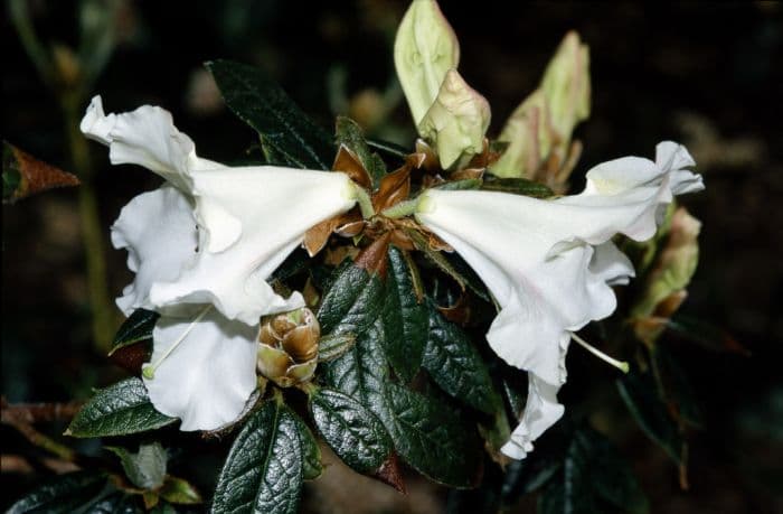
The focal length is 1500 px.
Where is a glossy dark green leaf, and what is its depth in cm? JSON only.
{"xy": [406, 413], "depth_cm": 38.4}
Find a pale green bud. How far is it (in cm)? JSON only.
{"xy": [548, 114], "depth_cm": 46.9}
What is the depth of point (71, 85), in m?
0.643
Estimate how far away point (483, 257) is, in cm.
35.8
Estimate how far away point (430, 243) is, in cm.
36.8
